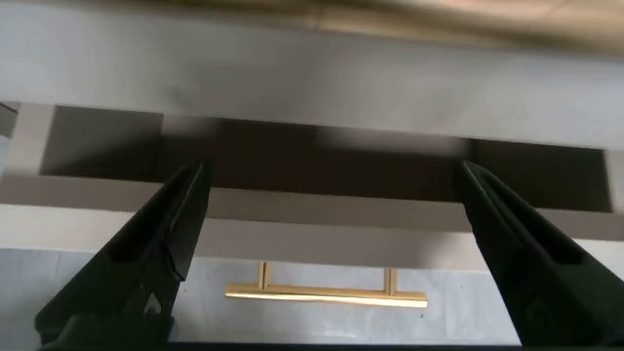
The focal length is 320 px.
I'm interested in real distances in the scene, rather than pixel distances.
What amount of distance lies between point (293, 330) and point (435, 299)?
0.29m

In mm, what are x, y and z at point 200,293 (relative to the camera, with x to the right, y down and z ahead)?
(-213, 231, 614)

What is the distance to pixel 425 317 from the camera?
2.062 feet

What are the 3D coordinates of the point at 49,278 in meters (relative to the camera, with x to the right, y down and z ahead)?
(-0.501, 0.200, 0.607)

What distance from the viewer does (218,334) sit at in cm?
60.9

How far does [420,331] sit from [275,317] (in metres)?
0.29

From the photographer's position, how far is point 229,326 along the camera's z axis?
23.97 inches

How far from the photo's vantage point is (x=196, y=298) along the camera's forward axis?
611 millimetres

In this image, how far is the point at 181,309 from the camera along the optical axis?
608 mm

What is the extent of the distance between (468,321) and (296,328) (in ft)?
1.12

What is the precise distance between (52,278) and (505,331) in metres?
0.89

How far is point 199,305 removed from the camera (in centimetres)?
60.9

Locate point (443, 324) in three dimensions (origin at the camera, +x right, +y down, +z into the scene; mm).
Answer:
(262, 296, 626)

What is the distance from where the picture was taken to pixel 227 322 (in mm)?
609

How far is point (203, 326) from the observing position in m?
0.60

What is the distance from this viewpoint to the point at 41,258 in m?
0.62

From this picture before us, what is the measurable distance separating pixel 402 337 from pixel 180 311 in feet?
1.43
